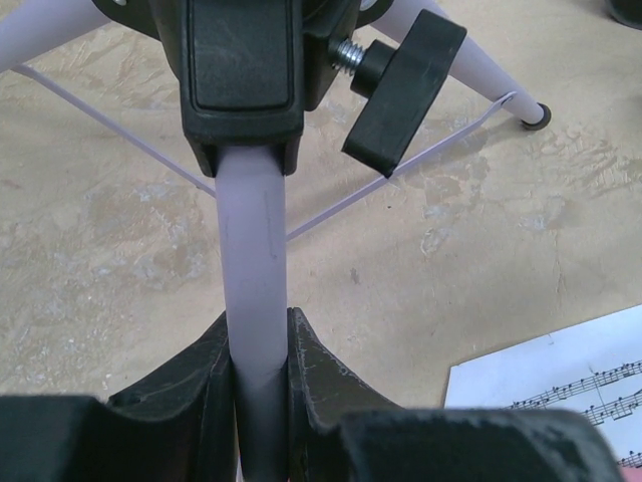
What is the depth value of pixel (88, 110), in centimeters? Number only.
29.4
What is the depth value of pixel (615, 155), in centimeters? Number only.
35.5
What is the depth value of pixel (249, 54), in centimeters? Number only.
7.6
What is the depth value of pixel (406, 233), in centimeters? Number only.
30.9
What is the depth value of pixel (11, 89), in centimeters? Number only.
29.2
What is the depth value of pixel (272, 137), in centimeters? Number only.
7.8
